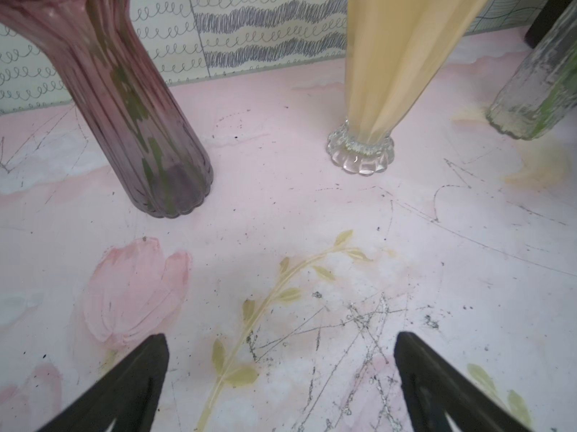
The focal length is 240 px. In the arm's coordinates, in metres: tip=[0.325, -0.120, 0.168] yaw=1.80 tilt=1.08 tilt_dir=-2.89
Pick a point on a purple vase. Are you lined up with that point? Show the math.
Purple vase: pixel (82, 32)
Where the gripper would land if it went straight down: (289, 371)
Error right in the picture ≈ -0.115 m
Error up in the picture ≈ 0.152 m
Picture right, in the arm's axes = (cos(yaw), sin(yaw)) = (cos(1.80), sin(1.80)) = (-0.227, 0.974)
Picture up, in the arm's axes = (-sin(yaw), cos(yaw)) = (-0.974, -0.227)
Move = error right × picture right + error up × picture up = -0.115 × (-0.227, 0.974) + 0.152 × (-0.974, -0.227) = (-0.122, -0.147) m
New position = tip + move = (0.325, -0.120) + (-0.122, -0.147) = (0.203, -0.267) m
Distance to move = √((-0.122)² + (-0.147)²) = 0.191 m
Lined up (within 0.02 m)? 0.191 ≥ 0.02, so no
